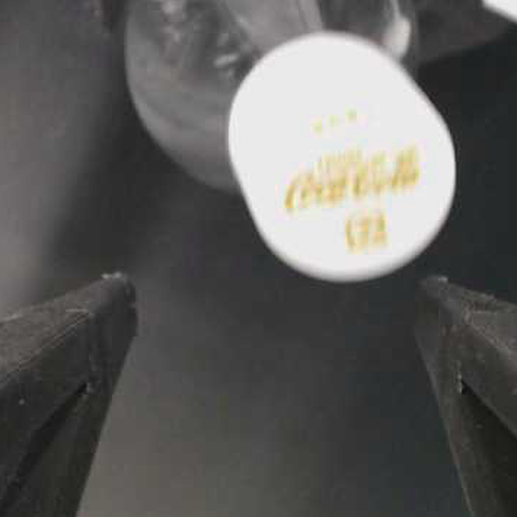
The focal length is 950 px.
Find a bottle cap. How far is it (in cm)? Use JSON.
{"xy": [341, 158], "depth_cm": 14.4}
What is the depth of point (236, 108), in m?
0.158
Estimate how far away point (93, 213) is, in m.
0.349
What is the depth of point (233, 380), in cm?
38.3
